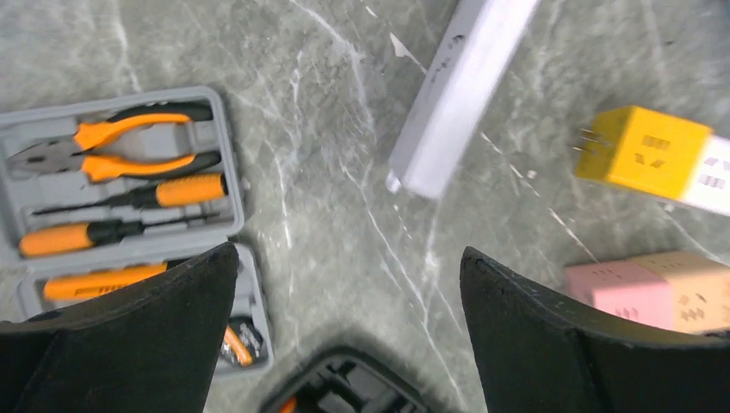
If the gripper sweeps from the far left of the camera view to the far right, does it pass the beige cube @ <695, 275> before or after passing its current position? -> after
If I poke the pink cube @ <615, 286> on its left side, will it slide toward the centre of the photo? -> no
